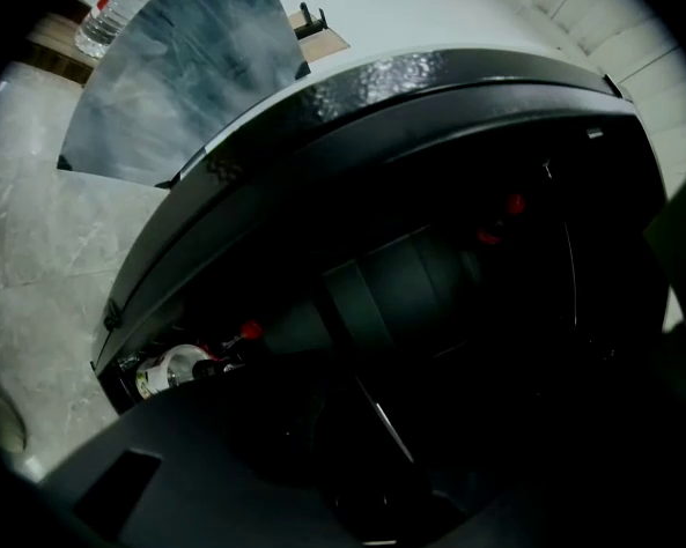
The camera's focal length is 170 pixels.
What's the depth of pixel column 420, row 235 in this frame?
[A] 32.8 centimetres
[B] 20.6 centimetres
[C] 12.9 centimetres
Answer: A
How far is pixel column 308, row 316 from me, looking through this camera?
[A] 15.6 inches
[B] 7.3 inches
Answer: A
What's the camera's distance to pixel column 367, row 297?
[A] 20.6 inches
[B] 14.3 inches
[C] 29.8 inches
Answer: B
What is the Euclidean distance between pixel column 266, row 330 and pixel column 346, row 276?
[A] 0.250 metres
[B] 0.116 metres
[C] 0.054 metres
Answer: A
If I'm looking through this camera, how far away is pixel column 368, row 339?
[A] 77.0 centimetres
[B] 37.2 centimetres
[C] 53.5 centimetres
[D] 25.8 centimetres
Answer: B
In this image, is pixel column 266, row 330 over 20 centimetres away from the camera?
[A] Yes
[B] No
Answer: A
